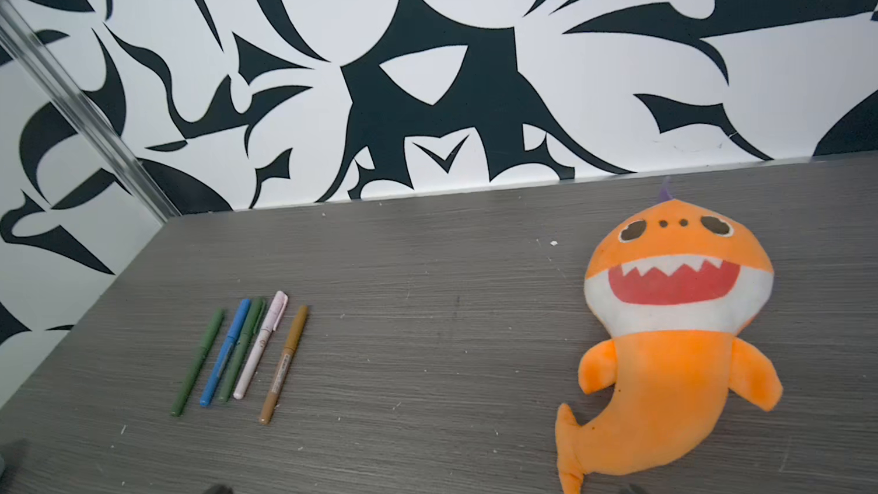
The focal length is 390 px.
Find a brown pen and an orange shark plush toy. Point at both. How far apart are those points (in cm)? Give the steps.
Brown pen: at (302, 313), depth ≈ 48.0 cm
Orange shark plush toy: at (679, 277), depth ≈ 27.7 cm
Offset across the image ≈ 33.4 cm
Depth offset = 48.0 − 27.7 = 20.3 cm
Distance = √(offset across the image² + depth offset²) = √(33.4² + 20.3²) = 39.1 cm
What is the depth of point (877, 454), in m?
0.260
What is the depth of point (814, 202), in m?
0.403
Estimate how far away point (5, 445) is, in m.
0.483
